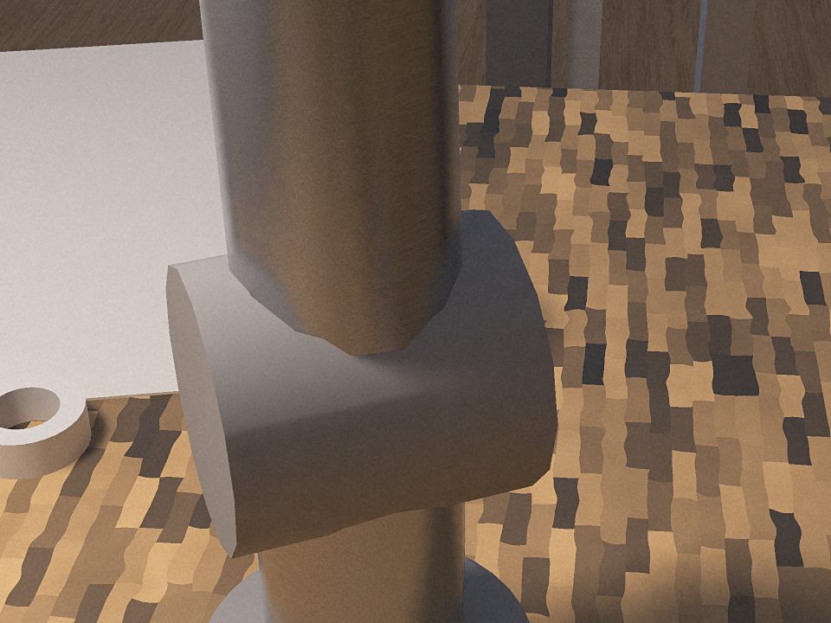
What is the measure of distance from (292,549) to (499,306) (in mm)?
104

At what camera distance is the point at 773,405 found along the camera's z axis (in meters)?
0.699

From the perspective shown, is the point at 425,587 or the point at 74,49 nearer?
the point at 425,587

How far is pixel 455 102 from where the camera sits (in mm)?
414

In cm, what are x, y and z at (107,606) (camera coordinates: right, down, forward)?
(-12.2, 11.7, 59.4)

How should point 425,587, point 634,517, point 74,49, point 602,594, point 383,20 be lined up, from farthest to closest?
point 74,49, point 634,517, point 602,594, point 425,587, point 383,20

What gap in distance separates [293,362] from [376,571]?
85mm

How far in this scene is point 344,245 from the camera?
0.405 metres

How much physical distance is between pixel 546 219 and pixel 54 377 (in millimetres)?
299

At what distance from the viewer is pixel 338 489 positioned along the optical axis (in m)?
0.430

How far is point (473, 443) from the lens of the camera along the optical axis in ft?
1.433

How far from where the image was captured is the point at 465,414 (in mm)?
433

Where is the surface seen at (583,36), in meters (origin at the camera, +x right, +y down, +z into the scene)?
(0.289, -0.472, 2.582)

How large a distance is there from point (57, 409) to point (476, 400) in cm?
31.6

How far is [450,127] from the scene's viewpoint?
41.3cm

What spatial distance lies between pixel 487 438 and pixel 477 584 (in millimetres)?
130

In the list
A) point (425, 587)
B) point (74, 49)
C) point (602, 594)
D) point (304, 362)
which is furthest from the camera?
point (74, 49)

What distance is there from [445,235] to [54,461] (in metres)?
0.307

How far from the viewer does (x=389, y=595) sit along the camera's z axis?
0.472 meters

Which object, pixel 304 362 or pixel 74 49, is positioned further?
pixel 74 49

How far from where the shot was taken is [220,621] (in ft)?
1.763

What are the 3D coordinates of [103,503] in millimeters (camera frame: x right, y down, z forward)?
(-135, 83, 648)
